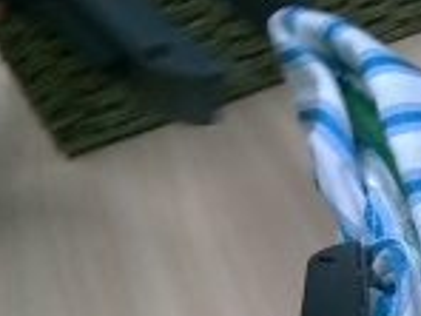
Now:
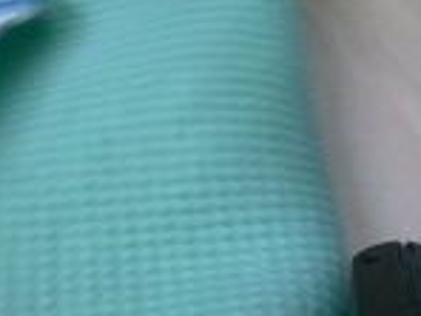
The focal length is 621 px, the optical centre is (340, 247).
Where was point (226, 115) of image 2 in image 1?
out of view
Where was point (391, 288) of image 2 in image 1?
on the gripper
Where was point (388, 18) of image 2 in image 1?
out of view
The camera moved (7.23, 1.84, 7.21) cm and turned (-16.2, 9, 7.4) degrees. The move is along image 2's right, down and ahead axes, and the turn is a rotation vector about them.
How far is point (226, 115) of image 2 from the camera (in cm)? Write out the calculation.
In image 1: out of view, so can't triangulate
Depth ≈ 9.8 cm
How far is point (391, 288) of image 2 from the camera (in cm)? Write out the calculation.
In image 1: it moves with the camera, so can't triangulate
Depth ≈ 8.5 cm
